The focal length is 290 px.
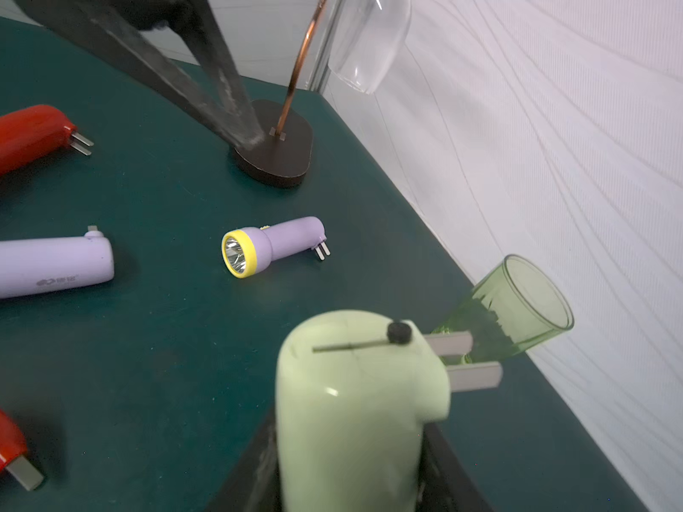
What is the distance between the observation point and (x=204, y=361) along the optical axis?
0.811 feet

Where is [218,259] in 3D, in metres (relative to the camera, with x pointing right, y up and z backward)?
(-0.135, -0.003, -0.314)

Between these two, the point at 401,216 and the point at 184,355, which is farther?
the point at 401,216

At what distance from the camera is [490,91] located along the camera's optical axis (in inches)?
17.94

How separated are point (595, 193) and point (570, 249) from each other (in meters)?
0.079

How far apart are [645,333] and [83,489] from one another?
590 millimetres

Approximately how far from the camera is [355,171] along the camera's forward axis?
587mm

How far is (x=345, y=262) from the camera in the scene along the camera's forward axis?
411 mm

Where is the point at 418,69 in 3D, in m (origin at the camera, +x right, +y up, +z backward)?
(0.146, 0.332, -0.543)

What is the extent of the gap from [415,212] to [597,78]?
1.042ft

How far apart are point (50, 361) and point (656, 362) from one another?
0.636 metres

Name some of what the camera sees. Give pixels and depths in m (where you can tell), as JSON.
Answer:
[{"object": "plug", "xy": [476, 376]}, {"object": "pale green flashlight", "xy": [349, 398], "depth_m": 0.064}]

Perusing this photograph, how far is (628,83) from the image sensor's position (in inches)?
13.65

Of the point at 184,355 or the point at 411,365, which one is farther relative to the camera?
the point at 184,355

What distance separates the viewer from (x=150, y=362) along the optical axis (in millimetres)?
228

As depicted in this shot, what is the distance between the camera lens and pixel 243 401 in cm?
24.3

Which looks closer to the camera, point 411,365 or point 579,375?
point 411,365

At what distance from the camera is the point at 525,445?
0.364 metres
